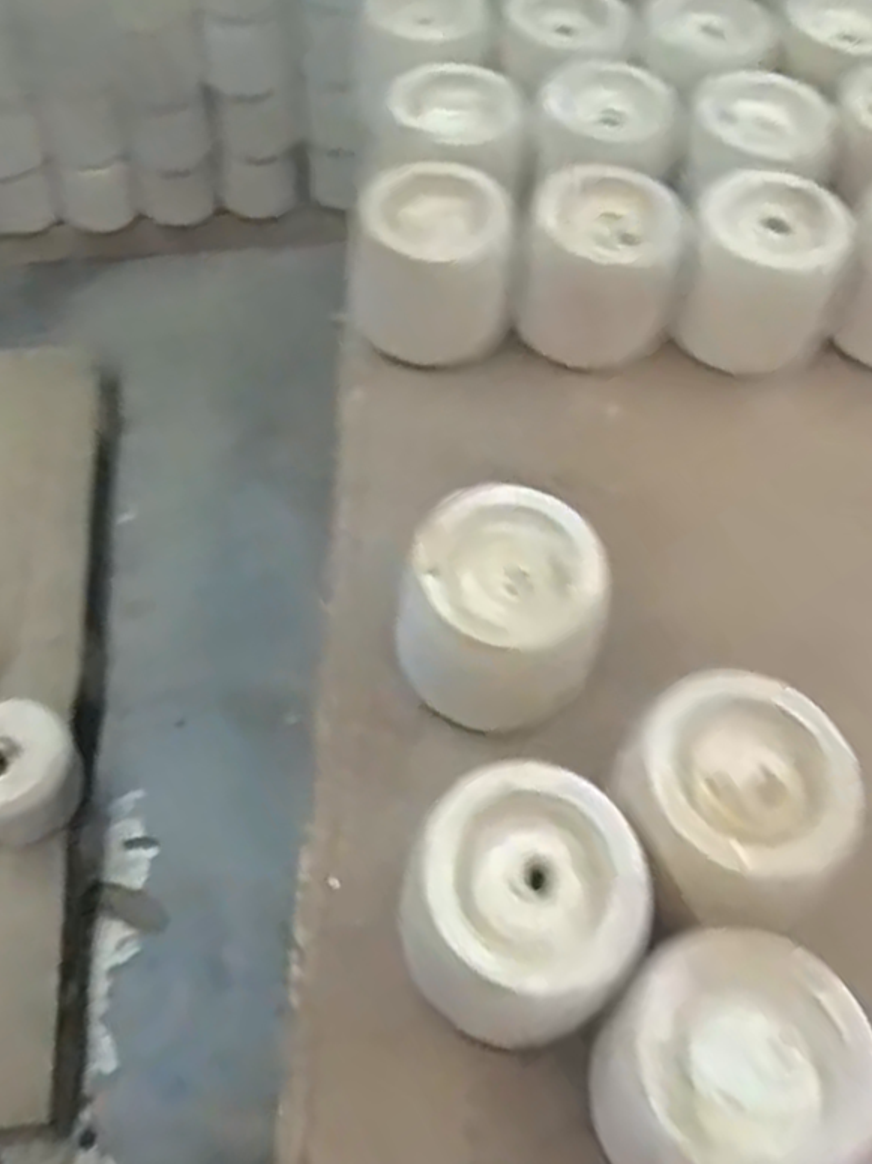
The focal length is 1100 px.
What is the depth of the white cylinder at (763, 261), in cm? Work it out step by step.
Opposite edges: (758, 170), (758, 376)
Actual span: about 17.7 cm
Apparent span = 376 - 170 = 206 px
Distance from the camera = focal length * actual span / apparent span = 1100 * 17.7 / 206 = 94.5 cm
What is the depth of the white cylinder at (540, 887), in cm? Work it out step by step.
Opposite edges: (524, 760), (524, 1048)
Actual span: about 16.6 cm
Apparent span = 1048 - 760 = 288 px
Distance from the camera = focal length * actual span / apparent span = 1100 * 16.6 / 288 = 63.4 cm
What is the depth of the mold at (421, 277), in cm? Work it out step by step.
Opposite edges: (431, 162), (431, 368)
Actual span: about 17.4 cm
Apparent span = 368 - 162 = 206 px
Distance from the camera = focal length * actual span / apparent span = 1100 * 17.4 / 206 = 92.9 cm
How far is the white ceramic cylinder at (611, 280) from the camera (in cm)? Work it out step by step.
Opposite edges: (600, 164), (600, 371)
Actual span: about 17.7 cm
Apparent span = 371 - 164 = 207 px
Distance from the camera = focal length * actual span / apparent span = 1100 * 17.7 / 207 = 94.1 cm
